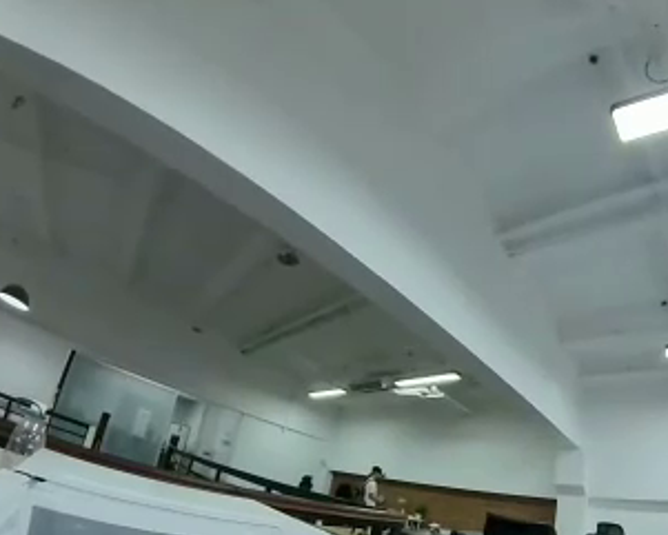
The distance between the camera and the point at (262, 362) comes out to 5.82 meters.
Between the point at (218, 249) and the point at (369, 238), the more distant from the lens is the point at (218, 249).
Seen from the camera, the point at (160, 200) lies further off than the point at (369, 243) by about 1.71 meters.
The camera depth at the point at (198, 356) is 5.33 meters.
